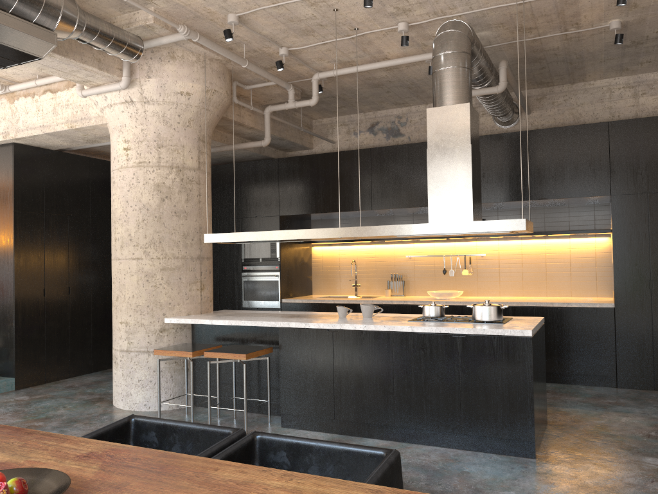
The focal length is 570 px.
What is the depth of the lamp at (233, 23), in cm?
529.3
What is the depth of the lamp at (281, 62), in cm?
613.5
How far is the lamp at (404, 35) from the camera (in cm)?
553.9
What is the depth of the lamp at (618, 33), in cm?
560.3
